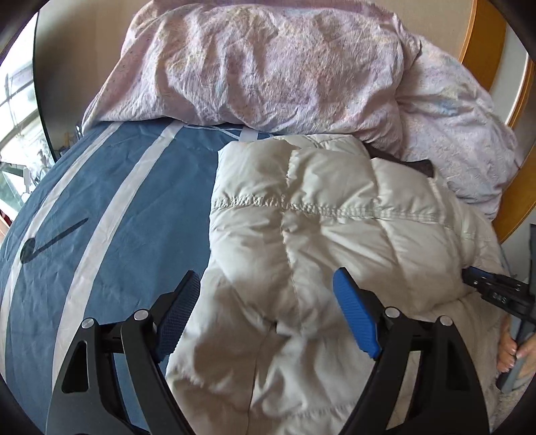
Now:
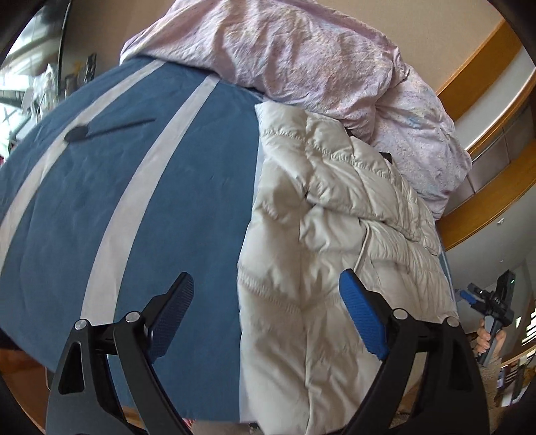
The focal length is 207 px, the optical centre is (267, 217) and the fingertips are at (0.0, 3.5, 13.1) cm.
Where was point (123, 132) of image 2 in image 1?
[59, 244]
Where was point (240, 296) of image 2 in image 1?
out of view
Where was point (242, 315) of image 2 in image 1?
out of view
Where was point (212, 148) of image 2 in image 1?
[146, 247]
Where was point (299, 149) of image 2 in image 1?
[268, 229]
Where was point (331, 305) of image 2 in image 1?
out of view
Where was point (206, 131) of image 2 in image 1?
[143, 218]
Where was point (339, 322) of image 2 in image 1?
out of view
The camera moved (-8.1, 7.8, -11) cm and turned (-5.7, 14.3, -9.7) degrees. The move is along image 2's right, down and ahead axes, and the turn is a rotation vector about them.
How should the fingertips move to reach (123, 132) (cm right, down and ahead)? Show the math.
Same point in image 1: (59, 244)
Lens distortion: too large to triangulate
Depth by eye ≈ 18.4 cm
Right of the camera ≈ -16.9 cm
Down from the camera ≈ -10.0 cm
Offset = (right, down, depth) - fingertips = (-16.9, -10.0, 18.4) - (0.0, 3.5, 13.1) = (-16.9, -13.5, 5.3) cm
Is that point where the fingertips would close? no
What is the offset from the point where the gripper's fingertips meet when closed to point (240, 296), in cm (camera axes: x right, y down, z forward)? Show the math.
Same point in image 1: out of view, so can't triangulate
Depth by eye ≈ 15.0 cm
Right of the camera ≈ -2.1 cm
Down from the camera ≈ 6.1 cm
Offset = (right, down, depth) - fingertips = (-2.1, 6.1, 15.0) - (0.0, 3.5, 13.1) = (-2.1, 2.6, 1.9) cm
Is that point where the fingertips would close? no
